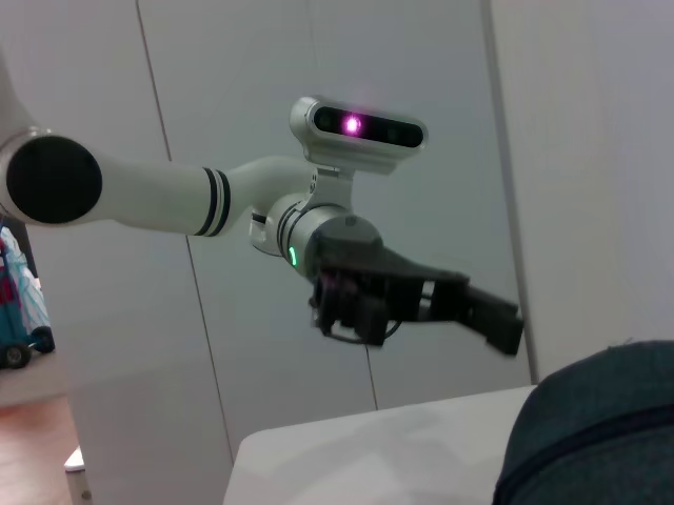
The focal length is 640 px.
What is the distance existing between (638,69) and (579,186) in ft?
0.893

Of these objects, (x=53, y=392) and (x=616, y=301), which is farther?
(x=53, y=392)

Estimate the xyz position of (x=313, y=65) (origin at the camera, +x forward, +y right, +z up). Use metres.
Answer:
(1.329, -0.064, 0.393)

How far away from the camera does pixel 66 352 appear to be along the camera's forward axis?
57.81 inches

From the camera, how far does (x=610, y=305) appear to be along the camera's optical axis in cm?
102.3

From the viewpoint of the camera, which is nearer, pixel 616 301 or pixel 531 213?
pixel 616 301

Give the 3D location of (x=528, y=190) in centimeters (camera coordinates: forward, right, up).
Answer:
(126.1, 36.3, 12.6)

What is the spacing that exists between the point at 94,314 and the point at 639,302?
1.122 metres

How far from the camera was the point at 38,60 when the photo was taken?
53.21 inches

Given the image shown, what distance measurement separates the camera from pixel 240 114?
136.0cm

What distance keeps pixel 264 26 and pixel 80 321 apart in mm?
769

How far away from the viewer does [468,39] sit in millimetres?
1298

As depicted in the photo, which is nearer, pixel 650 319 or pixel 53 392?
pixel 650 319

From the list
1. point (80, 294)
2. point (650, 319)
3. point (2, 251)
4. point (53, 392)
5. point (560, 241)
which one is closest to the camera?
point (650, 319)

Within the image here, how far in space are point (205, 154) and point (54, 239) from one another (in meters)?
0.394

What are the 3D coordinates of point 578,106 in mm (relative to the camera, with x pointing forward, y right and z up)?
(983, 359, 227)

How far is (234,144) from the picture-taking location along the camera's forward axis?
4.507 feet

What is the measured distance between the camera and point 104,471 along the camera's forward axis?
1504 millimetres

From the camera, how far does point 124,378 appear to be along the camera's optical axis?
146.7 centimetres

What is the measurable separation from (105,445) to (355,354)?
0.621 metres

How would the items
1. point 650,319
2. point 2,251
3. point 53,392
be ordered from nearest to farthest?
1. point 650,319
2. point 53,392
3. point 2,251

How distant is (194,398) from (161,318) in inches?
7.81

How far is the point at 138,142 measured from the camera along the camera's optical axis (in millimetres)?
1380
